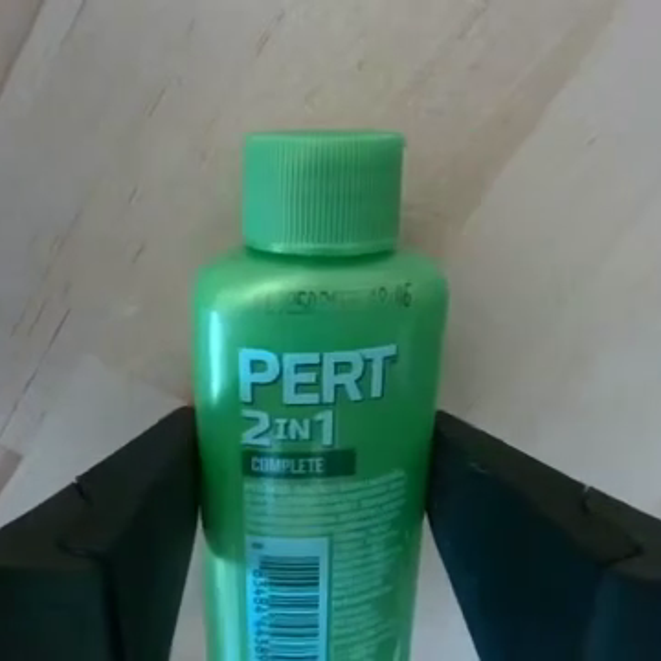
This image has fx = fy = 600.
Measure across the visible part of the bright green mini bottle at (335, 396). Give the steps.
Actual size: about 3.5 cm
Opposite edges: (195, 396), (434, 396)
Apparent size = 434 - 195 = 239 px
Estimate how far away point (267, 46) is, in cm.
7.4
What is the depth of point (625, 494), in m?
0.114
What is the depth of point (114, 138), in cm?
7.4
